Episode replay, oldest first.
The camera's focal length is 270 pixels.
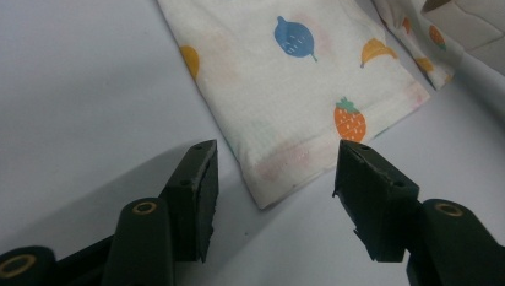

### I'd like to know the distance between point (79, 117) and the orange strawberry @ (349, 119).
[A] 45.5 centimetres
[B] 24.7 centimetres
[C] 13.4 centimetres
C

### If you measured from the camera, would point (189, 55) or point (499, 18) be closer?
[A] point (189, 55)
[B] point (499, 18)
A

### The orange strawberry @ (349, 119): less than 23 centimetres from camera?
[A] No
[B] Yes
B

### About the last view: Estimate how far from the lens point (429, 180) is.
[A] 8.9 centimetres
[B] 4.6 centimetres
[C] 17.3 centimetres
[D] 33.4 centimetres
C

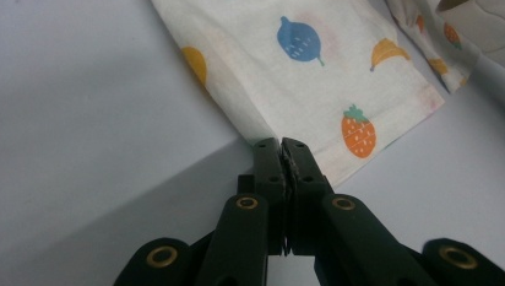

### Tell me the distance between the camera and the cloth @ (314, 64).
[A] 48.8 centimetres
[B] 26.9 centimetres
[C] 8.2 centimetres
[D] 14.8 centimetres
D

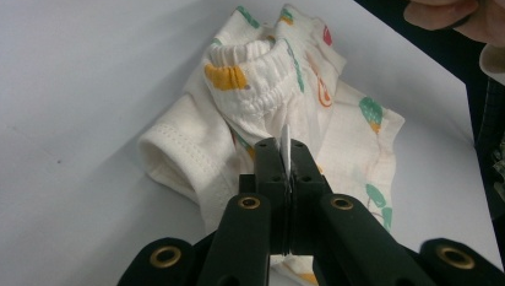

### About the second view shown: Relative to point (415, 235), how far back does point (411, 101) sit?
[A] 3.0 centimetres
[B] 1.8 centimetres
A

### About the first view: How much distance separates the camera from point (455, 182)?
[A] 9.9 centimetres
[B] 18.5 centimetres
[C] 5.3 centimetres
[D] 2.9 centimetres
B

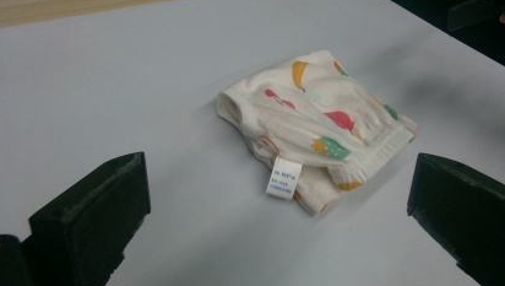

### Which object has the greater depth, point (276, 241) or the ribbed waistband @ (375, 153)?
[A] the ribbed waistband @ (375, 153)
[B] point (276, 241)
A

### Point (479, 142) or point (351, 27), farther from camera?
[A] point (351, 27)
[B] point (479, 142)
A

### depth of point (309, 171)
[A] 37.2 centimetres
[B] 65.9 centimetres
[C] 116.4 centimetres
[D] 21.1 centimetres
D

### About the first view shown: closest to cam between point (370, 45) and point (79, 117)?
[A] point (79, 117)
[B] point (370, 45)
A

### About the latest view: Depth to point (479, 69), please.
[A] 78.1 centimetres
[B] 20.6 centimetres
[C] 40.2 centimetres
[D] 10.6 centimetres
C

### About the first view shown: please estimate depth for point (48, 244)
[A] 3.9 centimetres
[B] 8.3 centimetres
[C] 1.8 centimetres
B

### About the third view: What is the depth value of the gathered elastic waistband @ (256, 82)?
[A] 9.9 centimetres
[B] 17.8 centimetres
A

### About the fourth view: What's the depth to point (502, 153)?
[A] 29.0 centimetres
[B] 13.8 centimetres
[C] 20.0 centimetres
A

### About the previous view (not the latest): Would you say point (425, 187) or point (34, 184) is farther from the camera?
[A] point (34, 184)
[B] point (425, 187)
B

